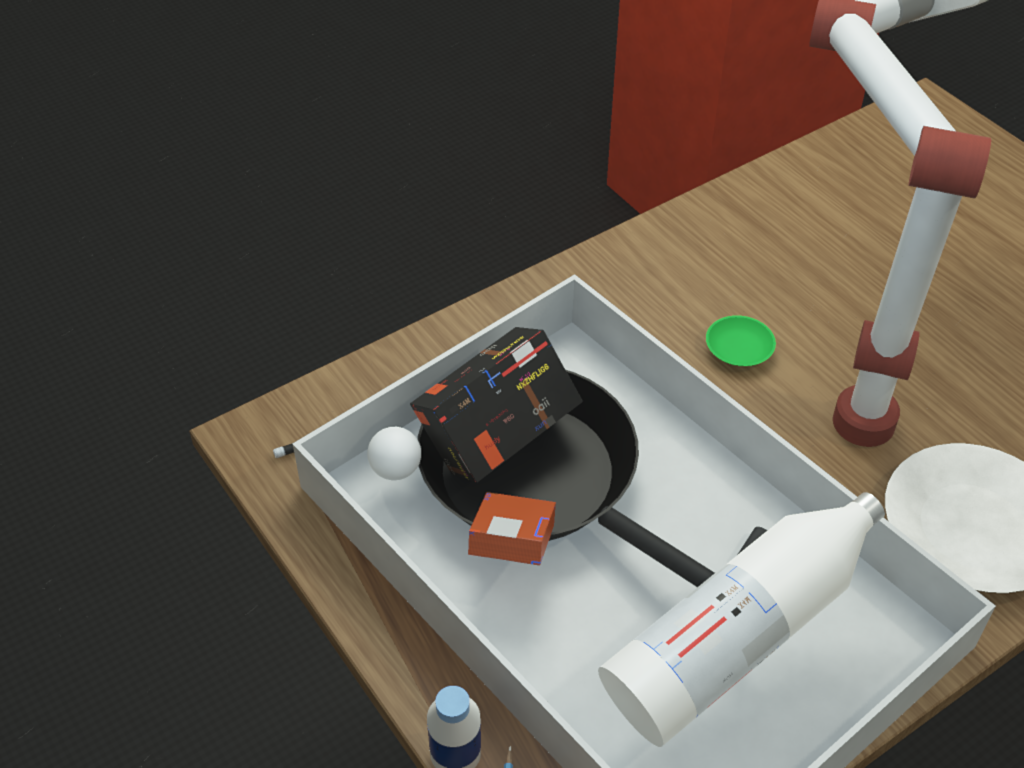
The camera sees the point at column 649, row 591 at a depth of 138 cm.
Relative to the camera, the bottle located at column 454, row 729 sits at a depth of 120 cm.
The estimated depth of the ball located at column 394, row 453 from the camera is 140 cm.
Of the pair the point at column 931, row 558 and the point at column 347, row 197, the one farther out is the point at column 347, row 197.
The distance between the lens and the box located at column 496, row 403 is 143 cm.
